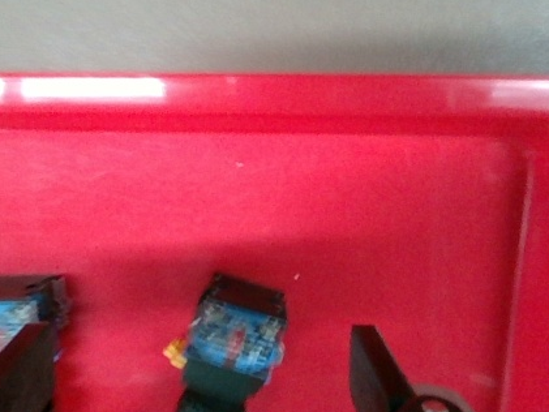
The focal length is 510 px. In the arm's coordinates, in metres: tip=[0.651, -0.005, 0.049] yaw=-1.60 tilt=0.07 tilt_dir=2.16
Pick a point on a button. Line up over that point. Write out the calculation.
Button: at (232, 335)
Where the gripper would land: (209, 322)
Error right in the image ~ 0.008 m
Error up in the image ~ -0.005 m
Image right, in the arm's axes = (cos(yaw), sin(yaw)) = (cos(-1.60), sin(-1.60)) = (-0.029, -1.000)
Image up, in the arm's axes = (-sin(yaw), cos(yaw)) = (1.000, -0.029)
Move = error right * image right + error up * image up = 0.008 * (-0.029, -1.000) + (-0.005) * (1.000, -0.029) = (-0.005, -0.008) m
Goal = tip + move = (0.651, -0.005) + (-0.005, -0.008) = (0.646, -0.013) m
Length of the move = sqrt((-0.005)**2 + (-0.008)**2) = 0.009 m
Lined up already (within 0.02 m)? 0.009 < 0.02, so yes
